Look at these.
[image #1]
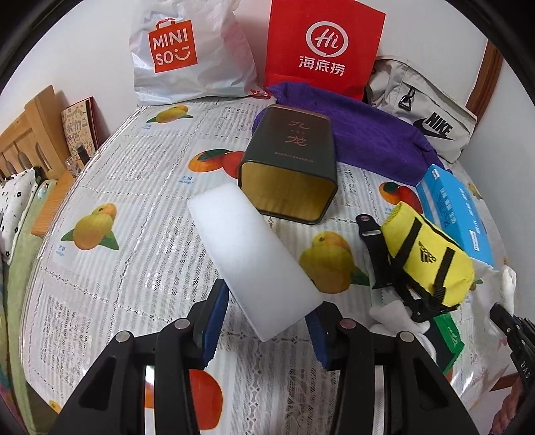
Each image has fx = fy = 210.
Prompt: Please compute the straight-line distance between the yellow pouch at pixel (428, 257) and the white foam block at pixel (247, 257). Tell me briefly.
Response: Straight line: 15.9 cm.

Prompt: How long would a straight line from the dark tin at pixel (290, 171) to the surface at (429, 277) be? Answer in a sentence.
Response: The distance is about 14.7 cm.

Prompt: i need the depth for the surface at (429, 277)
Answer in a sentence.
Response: I'd say 12.8 cm.

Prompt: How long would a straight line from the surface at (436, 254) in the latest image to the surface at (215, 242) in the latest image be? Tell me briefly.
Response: Approximately 18.2 cm.

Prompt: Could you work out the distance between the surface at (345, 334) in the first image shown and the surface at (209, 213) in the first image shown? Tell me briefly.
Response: Around 7.8 cm, point to point.

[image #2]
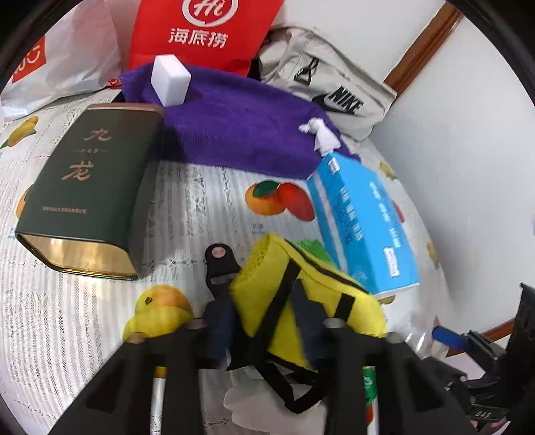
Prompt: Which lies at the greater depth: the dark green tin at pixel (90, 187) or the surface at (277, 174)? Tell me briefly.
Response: The surface at (277, 174), I'd say.

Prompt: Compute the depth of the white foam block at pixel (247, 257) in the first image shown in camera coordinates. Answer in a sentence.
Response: The white foam block at pixel (247, 257) in the first image shown sits about 8.6 cm away.

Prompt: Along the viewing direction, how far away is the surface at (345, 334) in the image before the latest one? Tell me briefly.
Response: Roughly 6.7 cm from the viewpoint.

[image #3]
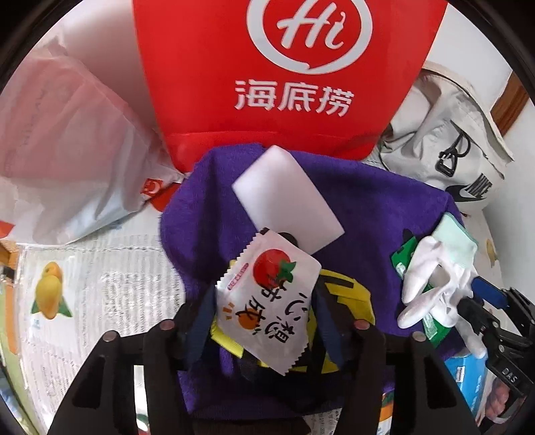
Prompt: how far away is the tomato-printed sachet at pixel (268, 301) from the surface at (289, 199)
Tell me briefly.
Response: Roughly 7.0 cm in a straight line.

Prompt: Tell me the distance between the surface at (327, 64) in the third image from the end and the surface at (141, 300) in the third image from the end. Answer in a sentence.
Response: The distance is about 48.8 cm.

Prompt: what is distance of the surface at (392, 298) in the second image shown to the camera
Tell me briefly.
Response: Estimated at 21.8 cm.

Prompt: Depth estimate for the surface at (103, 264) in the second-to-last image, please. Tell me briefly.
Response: 9.2 cm or so.

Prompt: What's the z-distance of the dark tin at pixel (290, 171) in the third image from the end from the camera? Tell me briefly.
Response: Maybe 14.9 cm.

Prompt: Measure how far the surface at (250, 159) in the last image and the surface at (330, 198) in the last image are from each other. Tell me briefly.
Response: Approximately 9.0 cm.

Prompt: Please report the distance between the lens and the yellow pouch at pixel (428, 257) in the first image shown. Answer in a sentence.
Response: The depth is 13.6 cm.

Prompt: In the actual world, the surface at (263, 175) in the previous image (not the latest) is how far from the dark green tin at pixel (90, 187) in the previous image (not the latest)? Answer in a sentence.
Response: The distance is about 17.7 cm.

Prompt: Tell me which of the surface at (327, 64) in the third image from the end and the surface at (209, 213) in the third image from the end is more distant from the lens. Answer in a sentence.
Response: The surface at (327, 64) in the third image from the end is deeper.

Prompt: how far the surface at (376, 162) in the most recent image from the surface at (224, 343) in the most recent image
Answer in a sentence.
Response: It comes to 29.1 cm.

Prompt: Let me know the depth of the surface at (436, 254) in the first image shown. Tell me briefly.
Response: Around 13.5 cm.

